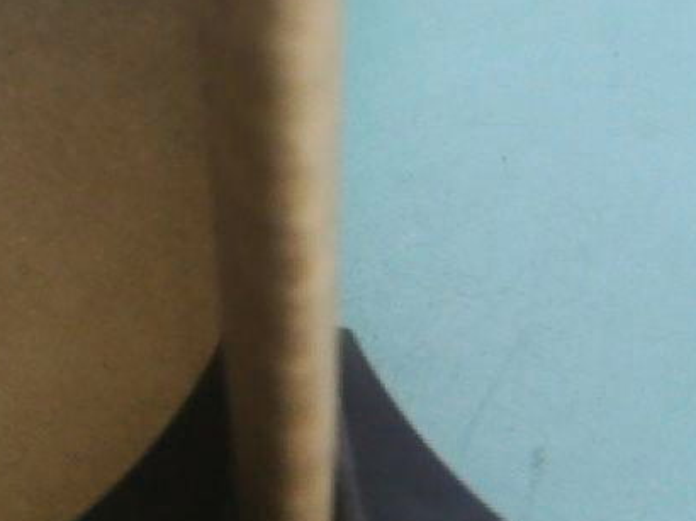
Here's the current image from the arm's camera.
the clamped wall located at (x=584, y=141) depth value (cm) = 45
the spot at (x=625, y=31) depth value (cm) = 47
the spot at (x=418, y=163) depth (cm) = 45
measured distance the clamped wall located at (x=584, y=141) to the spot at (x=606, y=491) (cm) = 17
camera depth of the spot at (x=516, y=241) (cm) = 43
